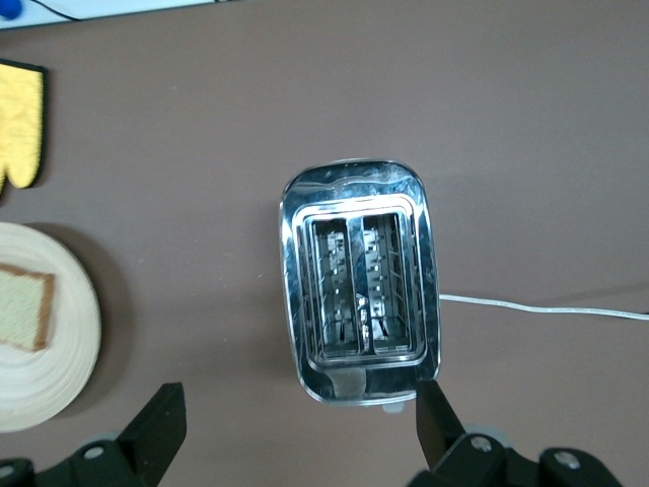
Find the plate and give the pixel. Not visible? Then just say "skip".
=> (51, 386)
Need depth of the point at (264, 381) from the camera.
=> 581 mm.
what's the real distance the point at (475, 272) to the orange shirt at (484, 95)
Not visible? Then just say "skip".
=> skip
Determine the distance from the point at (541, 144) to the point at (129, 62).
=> I'd say 612 mm.
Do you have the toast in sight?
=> Yes.
